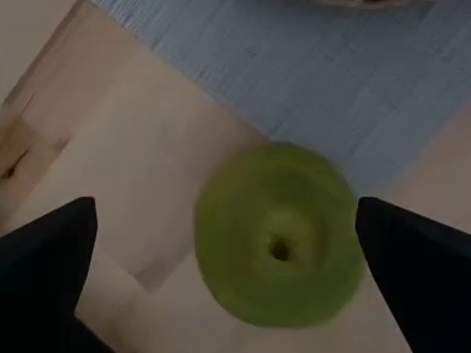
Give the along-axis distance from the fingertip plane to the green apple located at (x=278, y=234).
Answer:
around 72 mm
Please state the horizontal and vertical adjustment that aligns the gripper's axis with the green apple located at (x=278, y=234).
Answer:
right: 30 mm; down: 52 mm
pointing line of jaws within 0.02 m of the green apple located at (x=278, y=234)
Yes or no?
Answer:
no
